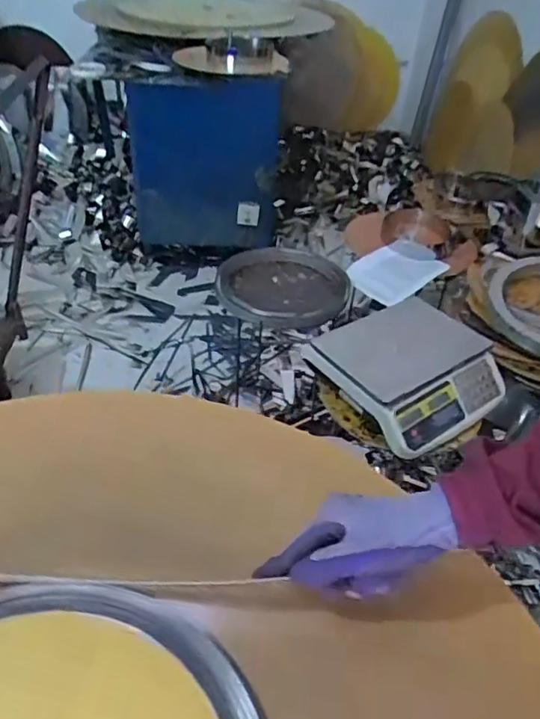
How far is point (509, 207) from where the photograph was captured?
74.54 inches

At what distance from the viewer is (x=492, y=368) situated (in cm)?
121.0

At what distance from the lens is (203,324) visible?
2146mm

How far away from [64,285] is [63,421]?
1891mm

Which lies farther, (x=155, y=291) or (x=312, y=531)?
(x=155, y=291)

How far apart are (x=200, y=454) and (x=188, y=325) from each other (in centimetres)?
161.2

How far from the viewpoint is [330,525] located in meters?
0.45

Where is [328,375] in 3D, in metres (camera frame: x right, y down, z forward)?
(0.126, 0.035, 1.211)

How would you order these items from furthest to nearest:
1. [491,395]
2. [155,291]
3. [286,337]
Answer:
[155,291] > [286,337] > [491,395]

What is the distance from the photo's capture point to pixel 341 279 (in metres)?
1.60

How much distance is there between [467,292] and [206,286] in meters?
1.21

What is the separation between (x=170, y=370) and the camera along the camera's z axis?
1943 mm

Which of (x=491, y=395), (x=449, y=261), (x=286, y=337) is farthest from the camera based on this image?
(x=286, y=337)

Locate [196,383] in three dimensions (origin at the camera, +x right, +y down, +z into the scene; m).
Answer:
(-0.246, 0.081, 1.881)

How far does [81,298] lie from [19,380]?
18.56 inches

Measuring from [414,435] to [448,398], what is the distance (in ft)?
0.37

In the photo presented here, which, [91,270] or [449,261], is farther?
[91,270]

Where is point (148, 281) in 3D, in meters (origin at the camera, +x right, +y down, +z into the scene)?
(-0.507, -0.326, 2.350)

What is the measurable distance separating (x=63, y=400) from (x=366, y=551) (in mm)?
380

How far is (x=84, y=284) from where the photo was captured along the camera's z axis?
2347 millimetres

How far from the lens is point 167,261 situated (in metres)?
2.50

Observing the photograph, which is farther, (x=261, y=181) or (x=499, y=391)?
(x=261, y=181)

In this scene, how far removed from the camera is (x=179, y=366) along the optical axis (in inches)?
77.21
